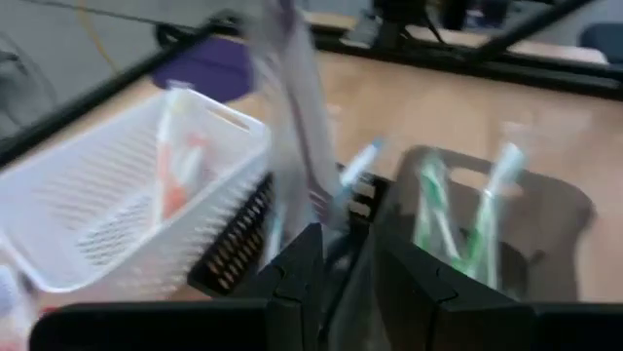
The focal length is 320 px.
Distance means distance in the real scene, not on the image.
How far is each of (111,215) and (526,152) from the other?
0.482 meters

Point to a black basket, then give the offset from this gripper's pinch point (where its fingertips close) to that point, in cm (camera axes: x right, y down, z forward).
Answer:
[238,248], offset (-7.3, 3.9, 15.5)

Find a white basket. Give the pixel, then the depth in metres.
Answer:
(224,123), 0.322 metres

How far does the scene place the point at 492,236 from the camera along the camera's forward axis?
23.0cm

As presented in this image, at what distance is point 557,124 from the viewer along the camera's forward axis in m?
0.426

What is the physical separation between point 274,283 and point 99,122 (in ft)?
1.597

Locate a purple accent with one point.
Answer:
(291, 127)

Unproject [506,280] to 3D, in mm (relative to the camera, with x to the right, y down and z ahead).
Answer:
(166, 88, 269)

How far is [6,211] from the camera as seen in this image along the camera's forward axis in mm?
243

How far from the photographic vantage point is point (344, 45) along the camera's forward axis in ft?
1.858

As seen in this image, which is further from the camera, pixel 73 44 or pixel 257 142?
pixel 73 44

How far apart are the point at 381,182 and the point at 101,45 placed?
10.498ft

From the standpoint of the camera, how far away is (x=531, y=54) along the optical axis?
1.843 ft

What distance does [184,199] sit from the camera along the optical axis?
1.074 feet

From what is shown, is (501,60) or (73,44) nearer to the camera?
(501,60)

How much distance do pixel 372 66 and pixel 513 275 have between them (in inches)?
15.55

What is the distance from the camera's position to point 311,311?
0.073 meters

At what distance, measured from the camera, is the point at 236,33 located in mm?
631

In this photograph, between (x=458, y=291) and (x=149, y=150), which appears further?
(x=149, y=150)

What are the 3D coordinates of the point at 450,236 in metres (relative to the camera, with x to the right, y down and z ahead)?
(0.101, 0.043, 0.233)
